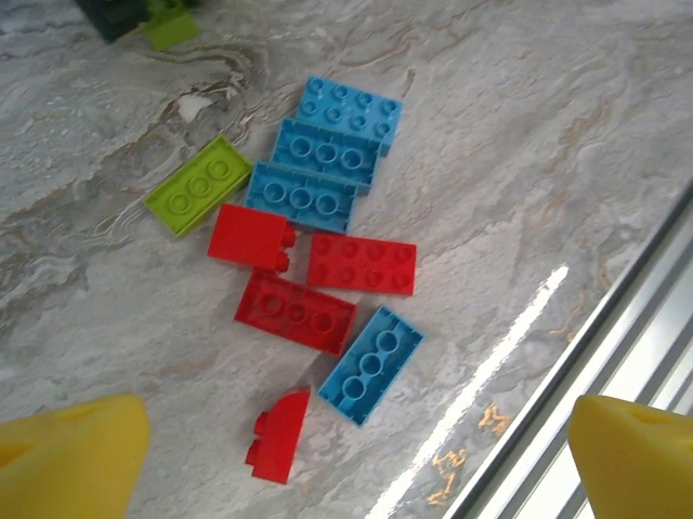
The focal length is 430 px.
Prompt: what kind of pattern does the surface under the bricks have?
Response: grey marble-like veining

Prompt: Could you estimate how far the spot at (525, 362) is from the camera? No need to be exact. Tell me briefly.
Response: That's 11 inches.

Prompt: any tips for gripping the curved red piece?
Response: grip its flat sides, avoid the curve

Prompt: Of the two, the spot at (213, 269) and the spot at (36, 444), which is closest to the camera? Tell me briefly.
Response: The spot at (36, 444) is closer to the camera.

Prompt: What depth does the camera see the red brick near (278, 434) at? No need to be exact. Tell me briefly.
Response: 9 inches, roughly.

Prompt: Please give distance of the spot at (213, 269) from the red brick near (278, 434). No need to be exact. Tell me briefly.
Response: Somewhere around 4 inches.

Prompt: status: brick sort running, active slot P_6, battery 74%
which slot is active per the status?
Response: The active slot is P_6.

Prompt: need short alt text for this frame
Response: Toy building bricks scattered on a marbled surface

